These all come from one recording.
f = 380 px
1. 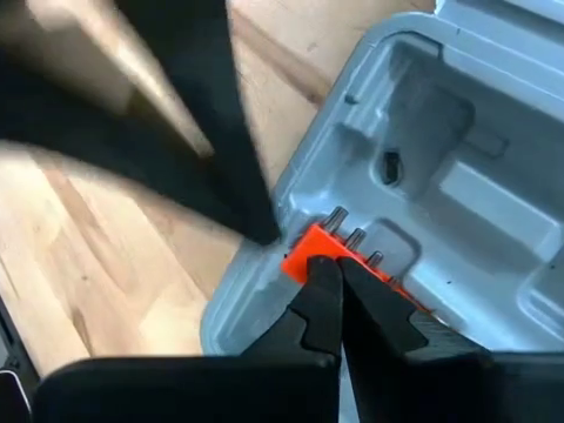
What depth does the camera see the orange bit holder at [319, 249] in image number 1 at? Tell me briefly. About 114 millimeters from the camera.
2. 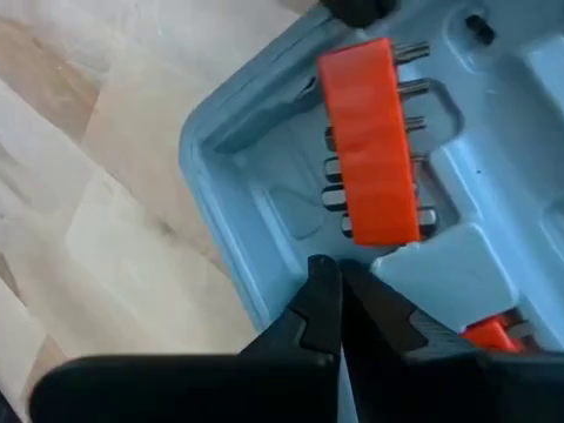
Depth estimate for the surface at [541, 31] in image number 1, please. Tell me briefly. Looks like 88 millimeters.
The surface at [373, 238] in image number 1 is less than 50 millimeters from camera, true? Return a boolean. False
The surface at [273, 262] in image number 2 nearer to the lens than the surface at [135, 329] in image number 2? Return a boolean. True
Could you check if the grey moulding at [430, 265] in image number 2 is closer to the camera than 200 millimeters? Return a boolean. True
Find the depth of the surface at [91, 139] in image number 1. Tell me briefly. Roughly 73 millimeters from the viewpoint.
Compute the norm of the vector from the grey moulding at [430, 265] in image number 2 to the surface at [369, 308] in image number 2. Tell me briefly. About 24 millimeters, straight-line.
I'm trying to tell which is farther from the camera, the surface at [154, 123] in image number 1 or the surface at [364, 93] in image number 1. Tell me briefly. Probably the surface at [364, 93] in image number 1.
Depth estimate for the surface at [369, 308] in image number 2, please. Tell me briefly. Approximately 73 millimeters.
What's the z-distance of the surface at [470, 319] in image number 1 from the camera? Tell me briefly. Looks like 92 millimeters.
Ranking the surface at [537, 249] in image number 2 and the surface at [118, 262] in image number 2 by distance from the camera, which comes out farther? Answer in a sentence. The surface at [118, 262] in image number 2 sits farther back.
